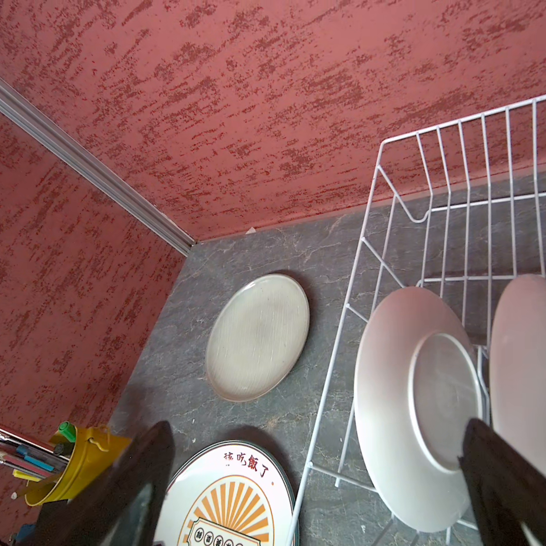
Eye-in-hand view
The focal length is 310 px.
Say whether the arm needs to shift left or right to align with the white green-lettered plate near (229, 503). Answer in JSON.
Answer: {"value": "left"}
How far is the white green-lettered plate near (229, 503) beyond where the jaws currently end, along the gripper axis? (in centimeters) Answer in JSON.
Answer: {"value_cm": 16.0}
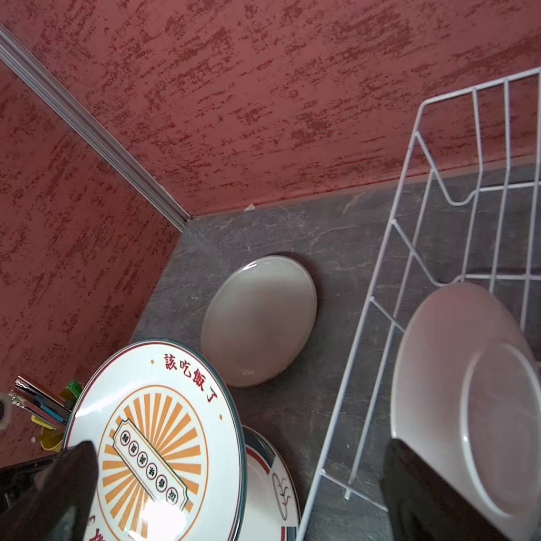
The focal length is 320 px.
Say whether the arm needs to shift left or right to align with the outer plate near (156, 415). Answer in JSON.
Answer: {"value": "left"}
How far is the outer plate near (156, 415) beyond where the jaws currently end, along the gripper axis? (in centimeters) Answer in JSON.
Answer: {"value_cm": 14.8}
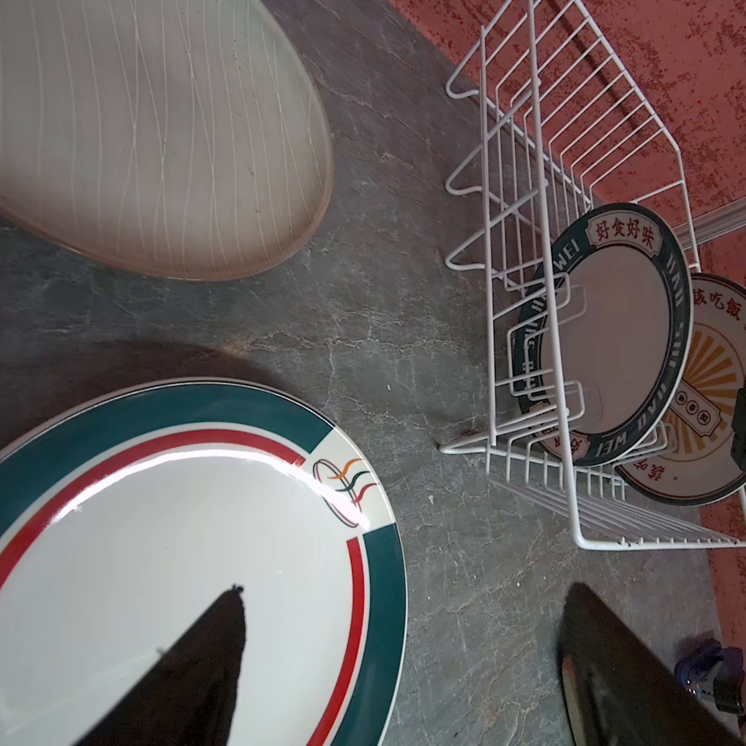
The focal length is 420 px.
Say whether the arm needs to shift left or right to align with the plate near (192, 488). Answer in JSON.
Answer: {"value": "left"}
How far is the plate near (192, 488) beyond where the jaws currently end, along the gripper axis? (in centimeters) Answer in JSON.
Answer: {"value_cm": 8.6}
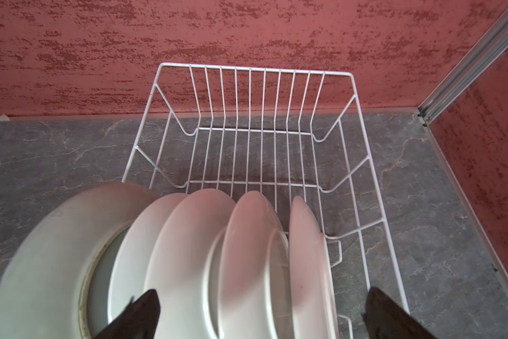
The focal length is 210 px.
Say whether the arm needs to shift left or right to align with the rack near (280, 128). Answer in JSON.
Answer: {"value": "right"}
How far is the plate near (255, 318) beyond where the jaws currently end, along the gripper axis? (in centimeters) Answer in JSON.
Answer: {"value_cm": 4.2}
